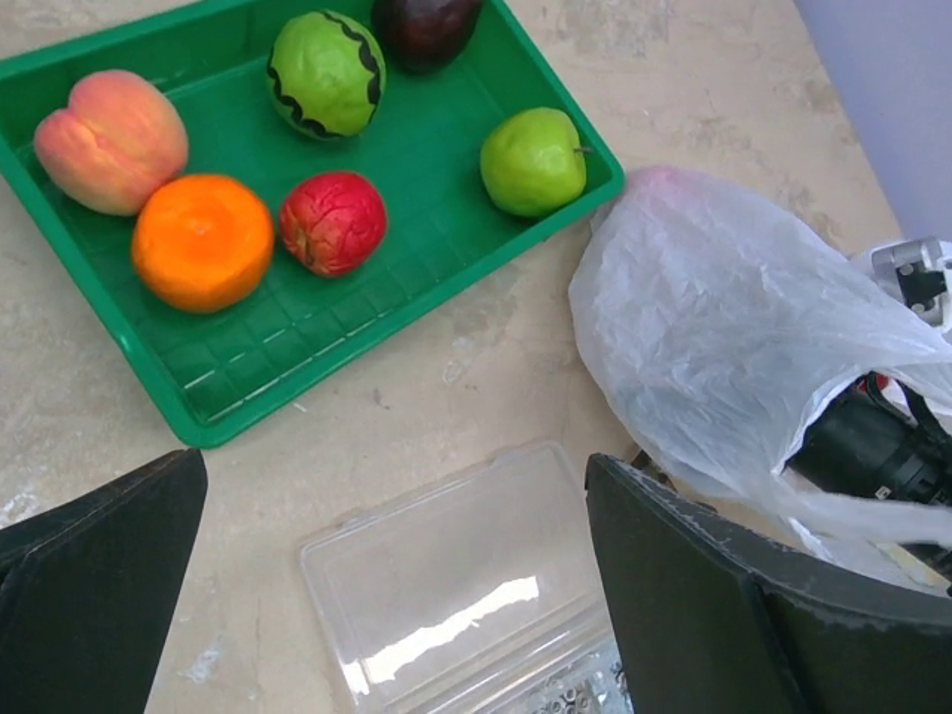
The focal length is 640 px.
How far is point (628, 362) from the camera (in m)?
0.41
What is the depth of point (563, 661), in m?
0.43
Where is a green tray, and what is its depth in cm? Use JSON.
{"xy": [232, 342], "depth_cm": 41.3}
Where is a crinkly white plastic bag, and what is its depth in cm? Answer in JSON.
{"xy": [710, 326], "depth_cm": 37.2}
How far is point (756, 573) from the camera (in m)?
0.08
